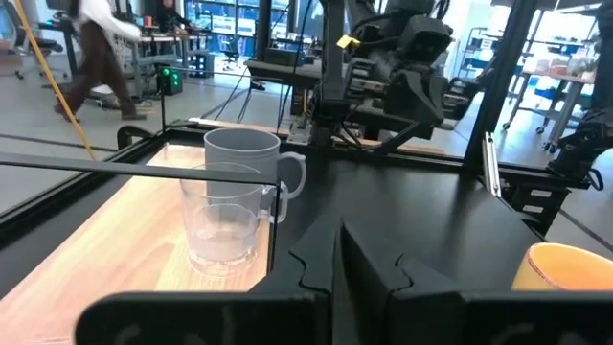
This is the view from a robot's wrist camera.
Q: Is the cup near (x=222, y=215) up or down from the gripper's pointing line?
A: down
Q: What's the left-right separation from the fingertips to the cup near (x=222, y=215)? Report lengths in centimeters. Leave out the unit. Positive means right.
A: -8.3
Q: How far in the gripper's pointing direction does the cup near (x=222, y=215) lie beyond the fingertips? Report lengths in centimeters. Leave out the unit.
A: 13.8
